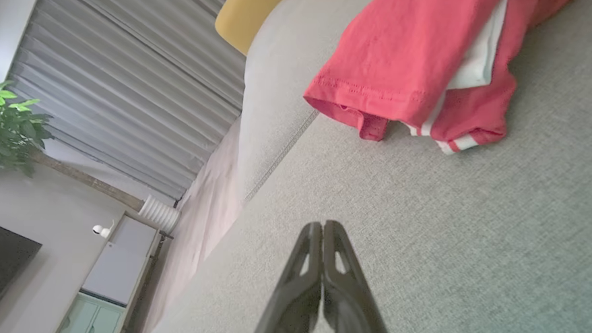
Q1. How far is the garment near [426, 50] from where the picture was taken? No need to be exact.
A1. 7 inches

Q2. The point at [309, 288] and the point at [233, 149]: which is further from the camera?
A2. the point at [233, 149]

Q3. Measure how much further back the point at [235, 69] is relative to the point at [499, 238]. No need to be exact.
A3. 140 inches

